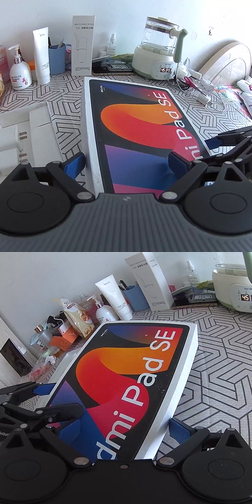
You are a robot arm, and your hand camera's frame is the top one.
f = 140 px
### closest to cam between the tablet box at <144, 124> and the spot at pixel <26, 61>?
The tablet box at <144, 124>

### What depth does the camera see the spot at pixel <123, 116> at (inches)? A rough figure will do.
7 inches

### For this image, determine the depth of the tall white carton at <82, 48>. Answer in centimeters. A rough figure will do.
41 centimeters

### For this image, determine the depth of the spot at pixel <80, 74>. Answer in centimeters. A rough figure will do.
47 centimeters

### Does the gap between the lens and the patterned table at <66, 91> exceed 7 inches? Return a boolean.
True

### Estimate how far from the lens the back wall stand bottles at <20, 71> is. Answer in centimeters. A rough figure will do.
33 centimeters

